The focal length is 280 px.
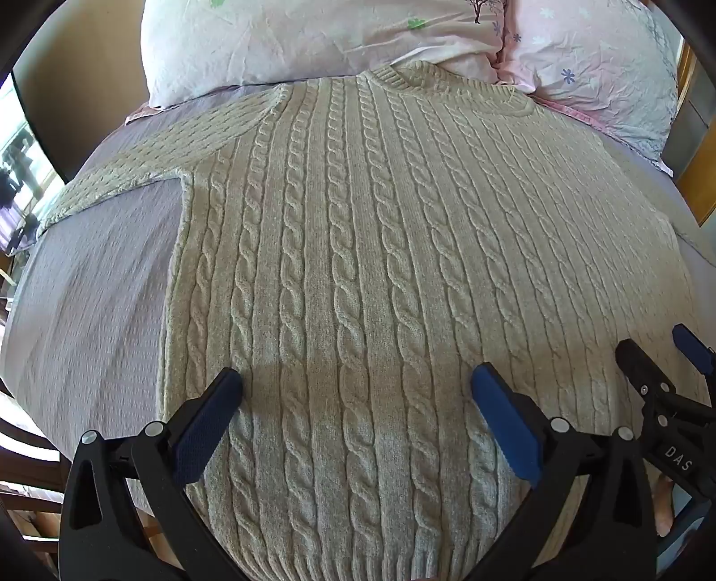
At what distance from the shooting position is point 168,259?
5.62 inches

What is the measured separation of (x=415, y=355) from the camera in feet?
0.372

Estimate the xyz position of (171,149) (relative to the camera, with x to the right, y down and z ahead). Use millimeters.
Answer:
(-189, -144, 206)

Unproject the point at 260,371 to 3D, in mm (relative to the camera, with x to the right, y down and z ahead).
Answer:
(-42, 35, 111)

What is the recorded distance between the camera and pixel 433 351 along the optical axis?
114 mm

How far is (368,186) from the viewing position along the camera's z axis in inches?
6.40

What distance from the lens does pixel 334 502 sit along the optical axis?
8.5cm

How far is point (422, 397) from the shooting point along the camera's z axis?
4.14 inches

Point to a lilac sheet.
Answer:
[90,291]

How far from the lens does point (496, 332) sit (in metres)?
0.116

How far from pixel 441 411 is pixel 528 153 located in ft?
0.731

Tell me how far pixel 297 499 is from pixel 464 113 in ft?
1.022

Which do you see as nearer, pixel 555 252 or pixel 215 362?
pixel 215 362

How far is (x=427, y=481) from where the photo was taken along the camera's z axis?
89 millimetres

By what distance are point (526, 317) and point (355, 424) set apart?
9.5 cm

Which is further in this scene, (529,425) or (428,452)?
(428,452)

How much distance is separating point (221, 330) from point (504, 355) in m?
0.132

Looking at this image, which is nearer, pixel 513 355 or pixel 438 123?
pixel 513 355
